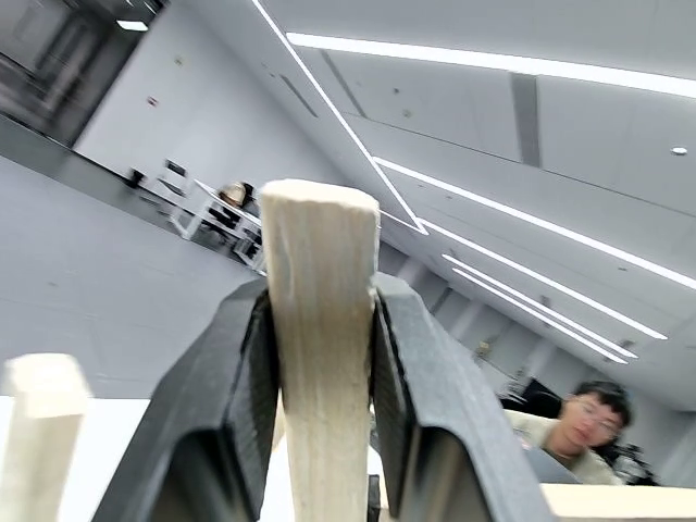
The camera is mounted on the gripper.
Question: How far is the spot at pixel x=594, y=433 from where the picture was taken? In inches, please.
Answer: Looks like 37.9 inches.

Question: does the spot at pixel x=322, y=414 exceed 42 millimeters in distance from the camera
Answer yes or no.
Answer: Yes

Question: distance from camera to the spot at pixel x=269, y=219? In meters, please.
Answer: Roughly 0.069 meters.

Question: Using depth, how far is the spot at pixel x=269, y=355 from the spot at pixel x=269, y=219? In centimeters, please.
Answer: Around 3.2 centimeters, point to point.

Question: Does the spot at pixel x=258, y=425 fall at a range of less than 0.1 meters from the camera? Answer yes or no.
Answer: Yes

